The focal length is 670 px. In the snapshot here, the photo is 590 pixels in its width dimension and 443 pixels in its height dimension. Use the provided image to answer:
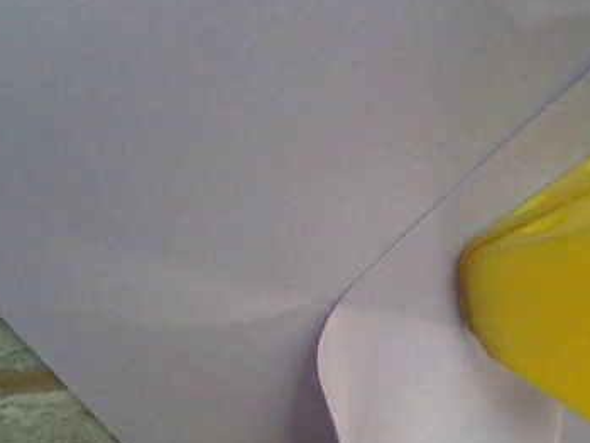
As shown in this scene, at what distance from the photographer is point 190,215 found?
0.08m

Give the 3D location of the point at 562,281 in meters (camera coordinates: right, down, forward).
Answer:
(0.032, 0.007, 0.077)

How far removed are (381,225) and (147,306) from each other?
3.3 cm

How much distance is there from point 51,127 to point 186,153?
0.59 inches

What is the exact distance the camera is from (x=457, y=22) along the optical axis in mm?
94

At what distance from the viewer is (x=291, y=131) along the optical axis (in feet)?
0.28

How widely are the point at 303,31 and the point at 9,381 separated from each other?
0.177 feet

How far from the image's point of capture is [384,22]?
0.09 m

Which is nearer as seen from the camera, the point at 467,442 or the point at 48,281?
the point at 48,281

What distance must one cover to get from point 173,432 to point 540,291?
49 millimetres

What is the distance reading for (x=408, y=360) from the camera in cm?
9.5

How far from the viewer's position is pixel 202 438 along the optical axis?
0.08 metres

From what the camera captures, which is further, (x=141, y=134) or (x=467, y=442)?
(x=467, y=442)

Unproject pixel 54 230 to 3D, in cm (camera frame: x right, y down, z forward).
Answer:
(-2.6, 0.1, 7.5)

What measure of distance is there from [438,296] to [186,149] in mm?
42

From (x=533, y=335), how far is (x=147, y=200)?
5.1 cm

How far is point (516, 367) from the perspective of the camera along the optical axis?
87 mm

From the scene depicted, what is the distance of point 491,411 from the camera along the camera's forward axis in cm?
10.2

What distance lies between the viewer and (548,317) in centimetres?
8.0

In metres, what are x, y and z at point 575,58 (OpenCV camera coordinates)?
(0.044, -0.026, 0.103)
